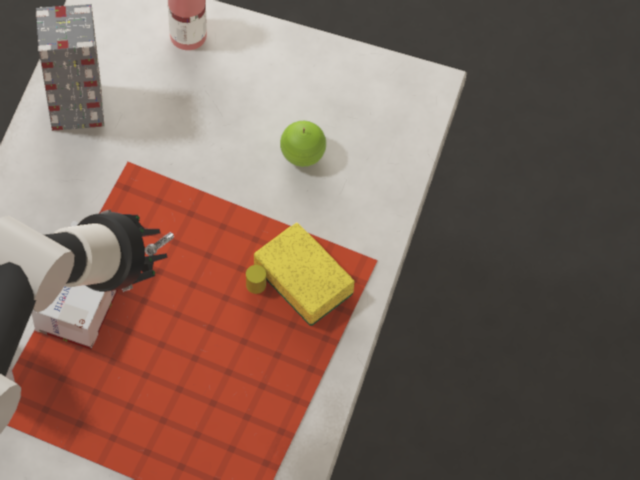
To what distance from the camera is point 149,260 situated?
232.0 cm

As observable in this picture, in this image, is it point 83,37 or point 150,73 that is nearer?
point 83,37

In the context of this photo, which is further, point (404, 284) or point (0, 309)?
point (404, 284)

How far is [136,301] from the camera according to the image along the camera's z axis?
8.604ft

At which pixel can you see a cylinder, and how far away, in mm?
(255, 279), 2607 mm

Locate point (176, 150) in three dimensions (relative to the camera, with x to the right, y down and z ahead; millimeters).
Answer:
(-184, -115, 2728)

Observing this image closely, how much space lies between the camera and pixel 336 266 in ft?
8.577

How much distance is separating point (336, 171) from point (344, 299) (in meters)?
0.187

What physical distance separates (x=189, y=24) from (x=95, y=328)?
0.435 meters

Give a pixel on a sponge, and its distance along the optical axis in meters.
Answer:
[304,274], 2.608 meters

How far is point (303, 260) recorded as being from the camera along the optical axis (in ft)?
8.585

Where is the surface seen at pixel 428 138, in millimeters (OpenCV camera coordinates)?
(140, -131, 2747)

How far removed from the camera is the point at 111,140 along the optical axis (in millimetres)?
2732

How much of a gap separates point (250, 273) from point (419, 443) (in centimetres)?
93.1

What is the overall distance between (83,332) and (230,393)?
0.192 metres

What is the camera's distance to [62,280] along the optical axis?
217.0cm

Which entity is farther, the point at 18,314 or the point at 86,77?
the point at 86,77

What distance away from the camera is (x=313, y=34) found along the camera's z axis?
9.242ft

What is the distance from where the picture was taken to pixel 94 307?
255.1 centimetres
